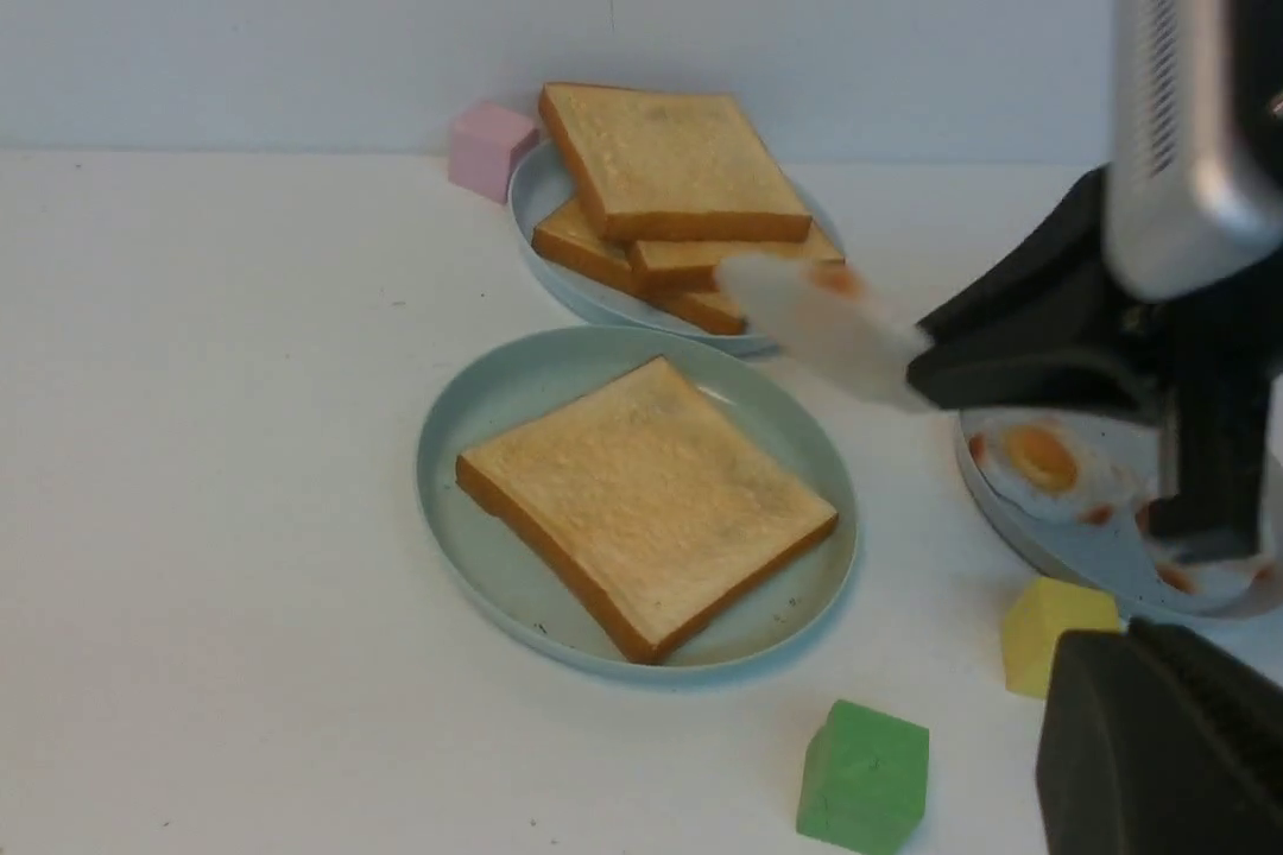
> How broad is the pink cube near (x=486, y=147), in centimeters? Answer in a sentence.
To fit around the pink cube near (x=486, y=147), the fingers should spread 3.8 centimeters.
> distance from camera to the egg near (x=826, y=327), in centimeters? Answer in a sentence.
The distance from the camera to the egg near (x=826, y=327) is 33.5 centimeters.
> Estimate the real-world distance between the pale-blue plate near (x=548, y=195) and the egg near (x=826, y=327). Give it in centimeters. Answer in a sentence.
Going straight from the pale-blue plate near (x=548, y=195) to the egg near (x=826, y=327) covers 28.5 centimeters.
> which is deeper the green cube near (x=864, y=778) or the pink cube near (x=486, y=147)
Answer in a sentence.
Comparing the green cube near (x=864, y=778) with the pink cube near (x=486, y=147), the object at greater depth is the pink cube.
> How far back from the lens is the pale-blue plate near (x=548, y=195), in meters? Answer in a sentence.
The distance from the camera to the pale-blue plate near (x=548, y=195) is 0.574 meters.
